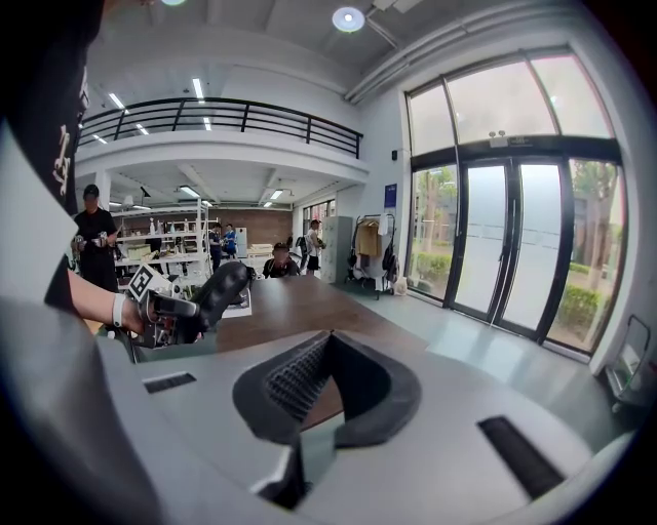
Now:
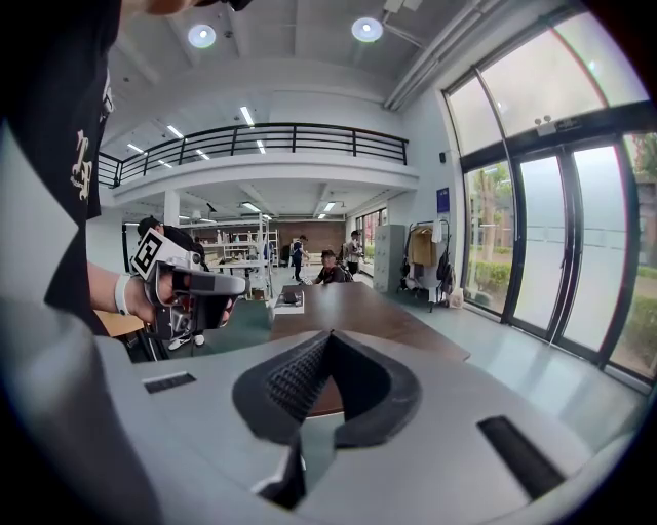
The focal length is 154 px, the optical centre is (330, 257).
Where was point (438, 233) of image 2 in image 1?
[385, 226]
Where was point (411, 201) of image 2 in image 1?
[359, 194]
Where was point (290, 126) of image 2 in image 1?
[242, 104]
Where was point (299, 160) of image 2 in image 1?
[248, 141]
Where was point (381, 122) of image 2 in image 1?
[338, 113]
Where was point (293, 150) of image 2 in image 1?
[242, 130]
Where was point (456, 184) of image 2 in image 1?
[404, 181]
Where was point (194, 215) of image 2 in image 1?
[126, 201]
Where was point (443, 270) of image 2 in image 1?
[389, 260]
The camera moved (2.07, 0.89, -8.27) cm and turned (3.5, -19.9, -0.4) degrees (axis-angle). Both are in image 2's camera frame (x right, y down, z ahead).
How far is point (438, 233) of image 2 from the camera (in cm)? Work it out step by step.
Same point in image 1: (385, 226)
Lens distortion: too large to triangulate
Depth by eye ≈ 235.4 cm
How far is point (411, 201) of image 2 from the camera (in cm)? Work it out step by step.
Same point in image 1: (359, 194)
Lens distortion: too large to triangulate
Depth by eye ≈ 334.9 cm
